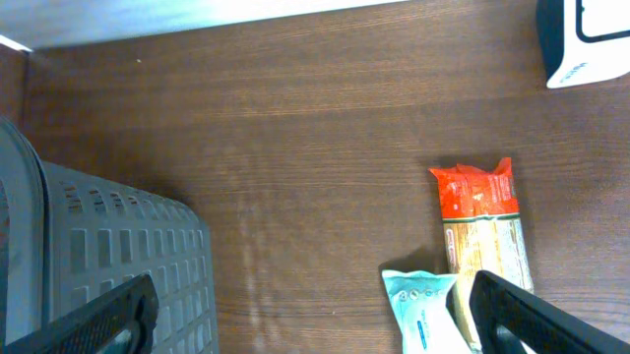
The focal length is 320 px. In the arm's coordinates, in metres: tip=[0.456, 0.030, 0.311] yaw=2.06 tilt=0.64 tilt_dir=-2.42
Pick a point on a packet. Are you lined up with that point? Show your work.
Packet: pixel (416, 289)
Where the gripper would land, going straight down: (357, 244)
Gap right in the image ≈ 0.069 m
Gap up in the image ≈ -0.049 m
Image right, in the arm's axes = (cos(yaw), sin(yaw)) = (cos(2.06), sin(2.06)) = (-0.470, 0.883)
Image up, in the arm's axes = (-sin(yaw), cos(yaw)) = (-0.883, -0.470)
Move = gap right × image right + gap up × image up = 0.069 × (-0.470, 0.883) + (-0.049) × (-0.883, -0.470) = (0.011, 0.084) m
Target = tip + move = (0.456, 0.030) + (0.011, 0.084) = (0.467, 0.114) m
Length of the move = √(0.011² + 0.084²) = 0.085 m
Lined up (within 0.02 m)? 0.085 ≥ 0.02, so no
